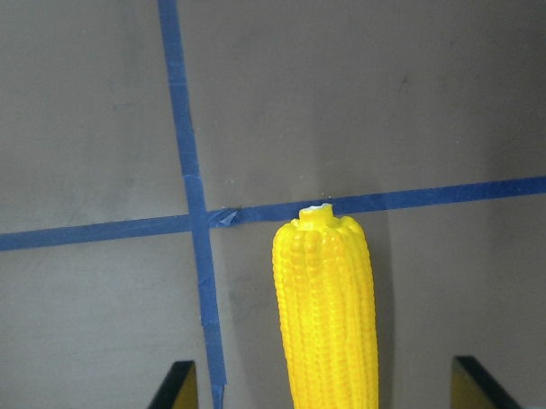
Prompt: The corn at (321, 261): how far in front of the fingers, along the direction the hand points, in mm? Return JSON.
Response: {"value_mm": 42}

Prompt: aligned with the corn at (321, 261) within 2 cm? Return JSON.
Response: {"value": false}

